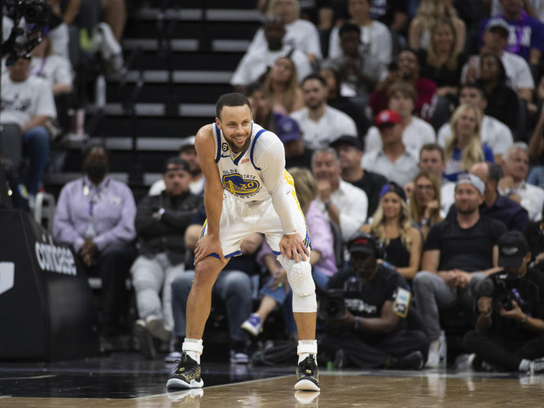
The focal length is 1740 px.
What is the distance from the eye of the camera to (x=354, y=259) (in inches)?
599

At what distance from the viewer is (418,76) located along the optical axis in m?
21.5

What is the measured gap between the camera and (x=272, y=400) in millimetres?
9258

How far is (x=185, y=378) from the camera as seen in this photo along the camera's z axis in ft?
33.5

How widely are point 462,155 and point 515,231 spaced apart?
341 cm

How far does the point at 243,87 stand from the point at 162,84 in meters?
2.48

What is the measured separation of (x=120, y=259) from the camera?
1749 centimetres

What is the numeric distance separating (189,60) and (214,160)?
13986 mm

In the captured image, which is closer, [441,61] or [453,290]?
[453,290]

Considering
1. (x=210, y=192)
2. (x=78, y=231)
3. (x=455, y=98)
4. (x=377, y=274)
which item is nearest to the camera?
(x=210, y=192)

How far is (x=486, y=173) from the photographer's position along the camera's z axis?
16.6m

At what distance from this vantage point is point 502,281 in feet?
47.7

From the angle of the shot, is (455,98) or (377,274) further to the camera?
(455,98)

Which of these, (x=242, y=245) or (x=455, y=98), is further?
(x=455, y=98)

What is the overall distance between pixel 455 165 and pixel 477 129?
1.60 ft

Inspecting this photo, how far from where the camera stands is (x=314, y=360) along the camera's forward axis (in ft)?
34.3

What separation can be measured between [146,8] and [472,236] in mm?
10763

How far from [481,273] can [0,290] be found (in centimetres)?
438

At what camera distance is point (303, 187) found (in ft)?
52.7

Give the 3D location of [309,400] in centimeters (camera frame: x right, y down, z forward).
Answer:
(20, 104, 921)

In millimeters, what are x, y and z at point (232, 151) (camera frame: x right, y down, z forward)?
(-233, -310, 10227)

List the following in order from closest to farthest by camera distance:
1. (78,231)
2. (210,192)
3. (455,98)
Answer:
(210,192), (78,231), (455,98)

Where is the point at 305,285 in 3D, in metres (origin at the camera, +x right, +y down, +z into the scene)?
(0.20, 0.49, 10.49)
